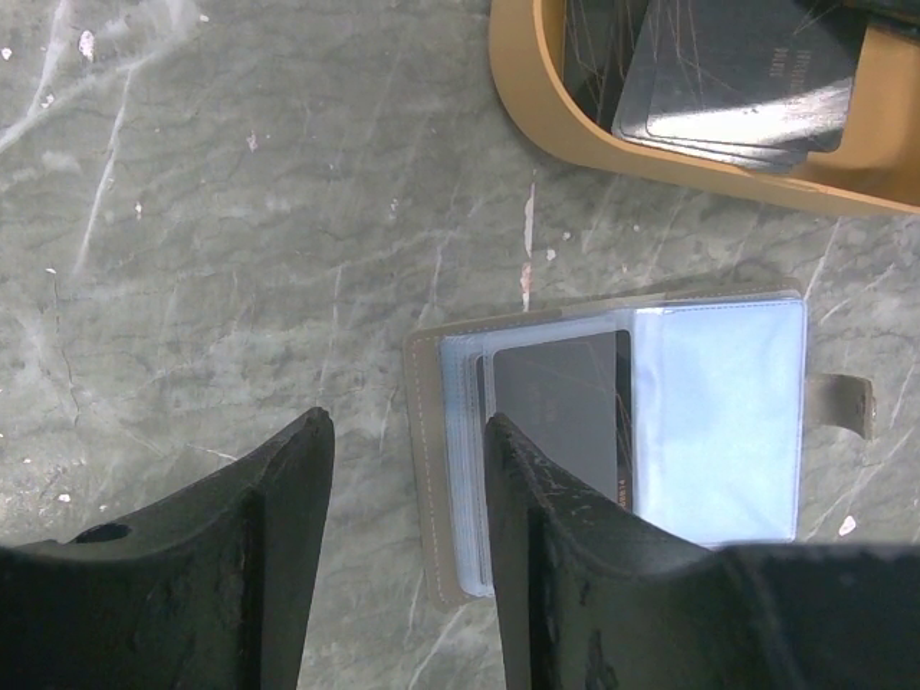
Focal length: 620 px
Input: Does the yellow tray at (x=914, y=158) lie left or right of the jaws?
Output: Right
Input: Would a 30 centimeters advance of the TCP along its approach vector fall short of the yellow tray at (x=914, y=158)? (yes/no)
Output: No
